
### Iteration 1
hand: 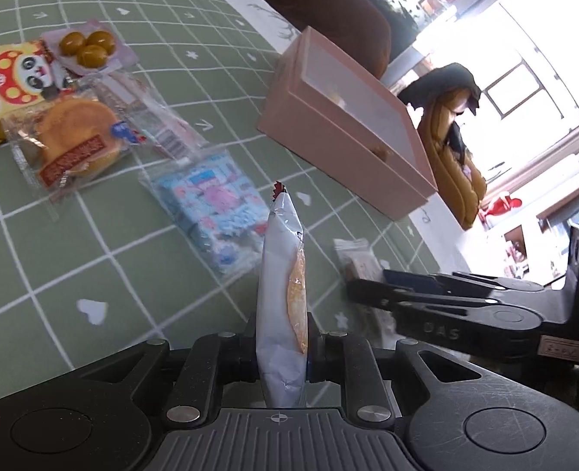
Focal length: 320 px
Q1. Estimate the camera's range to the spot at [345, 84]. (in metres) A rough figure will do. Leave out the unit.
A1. 0.42


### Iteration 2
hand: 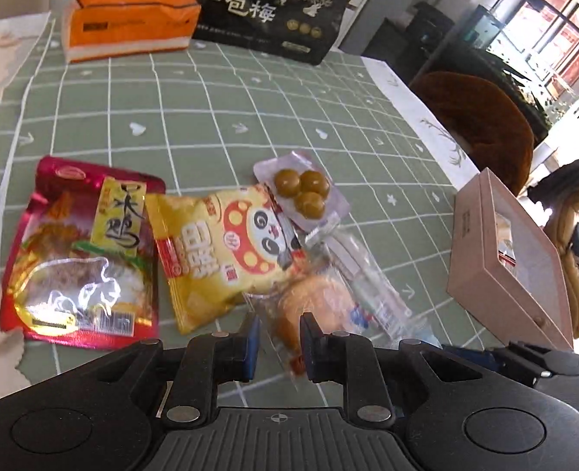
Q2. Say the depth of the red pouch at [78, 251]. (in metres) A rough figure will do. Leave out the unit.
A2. 0.16

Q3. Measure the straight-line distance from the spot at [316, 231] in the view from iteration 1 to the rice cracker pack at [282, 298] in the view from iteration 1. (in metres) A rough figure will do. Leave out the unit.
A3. 0.19

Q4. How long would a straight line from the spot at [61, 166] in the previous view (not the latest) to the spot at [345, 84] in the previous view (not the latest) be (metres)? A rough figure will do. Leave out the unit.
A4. 0.38

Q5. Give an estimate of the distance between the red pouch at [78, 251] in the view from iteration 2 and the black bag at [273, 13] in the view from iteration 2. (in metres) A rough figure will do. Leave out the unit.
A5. 0.42

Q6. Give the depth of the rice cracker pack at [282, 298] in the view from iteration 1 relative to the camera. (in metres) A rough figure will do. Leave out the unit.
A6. 0.10

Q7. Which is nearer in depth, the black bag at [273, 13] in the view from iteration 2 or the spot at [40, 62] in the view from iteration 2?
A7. spot at [40, 62] in the view from iteration 2

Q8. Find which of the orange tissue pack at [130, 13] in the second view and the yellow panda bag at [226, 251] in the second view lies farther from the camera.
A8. orange tissue pack

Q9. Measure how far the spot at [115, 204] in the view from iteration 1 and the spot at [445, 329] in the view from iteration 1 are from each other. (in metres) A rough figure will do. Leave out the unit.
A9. 0.20

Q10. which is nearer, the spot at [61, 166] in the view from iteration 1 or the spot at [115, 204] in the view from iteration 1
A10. spot at [61, 166] in the view from iteration 1

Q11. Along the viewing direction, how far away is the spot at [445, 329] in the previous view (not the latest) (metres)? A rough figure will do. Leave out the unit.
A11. 0.15

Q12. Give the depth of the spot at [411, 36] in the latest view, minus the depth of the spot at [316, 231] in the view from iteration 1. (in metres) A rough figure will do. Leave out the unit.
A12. 1.58

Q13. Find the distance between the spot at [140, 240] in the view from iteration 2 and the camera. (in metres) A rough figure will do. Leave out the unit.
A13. 0.19

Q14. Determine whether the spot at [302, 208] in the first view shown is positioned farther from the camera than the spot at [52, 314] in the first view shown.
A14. yes

